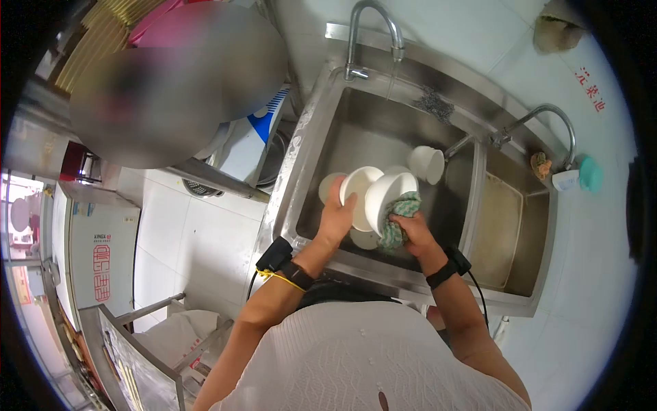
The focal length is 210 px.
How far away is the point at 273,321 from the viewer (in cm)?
27.1

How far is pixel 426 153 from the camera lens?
23.81 inches

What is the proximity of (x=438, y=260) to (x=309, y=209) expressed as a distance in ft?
1.028

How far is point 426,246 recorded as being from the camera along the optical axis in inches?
13.95

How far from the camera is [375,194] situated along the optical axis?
1.128 feet

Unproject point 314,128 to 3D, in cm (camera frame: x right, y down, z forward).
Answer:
(-1.8, -19.6, 47.8)

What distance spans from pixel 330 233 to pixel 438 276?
0.221 m

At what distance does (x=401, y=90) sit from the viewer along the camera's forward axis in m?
0.476

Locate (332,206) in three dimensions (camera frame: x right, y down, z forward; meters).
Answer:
(0.020, -0.007, 0.369)

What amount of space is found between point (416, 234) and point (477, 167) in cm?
31.3

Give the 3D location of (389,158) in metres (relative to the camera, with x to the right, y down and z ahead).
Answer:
(0.221, -0.172, 0.652)

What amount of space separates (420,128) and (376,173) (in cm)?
37.5

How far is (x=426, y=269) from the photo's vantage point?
1.176 ft

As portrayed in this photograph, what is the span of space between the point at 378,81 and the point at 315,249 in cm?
47.9

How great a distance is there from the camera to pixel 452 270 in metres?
0.330

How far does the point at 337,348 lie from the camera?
0.185 metres

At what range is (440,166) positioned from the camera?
63.1cm
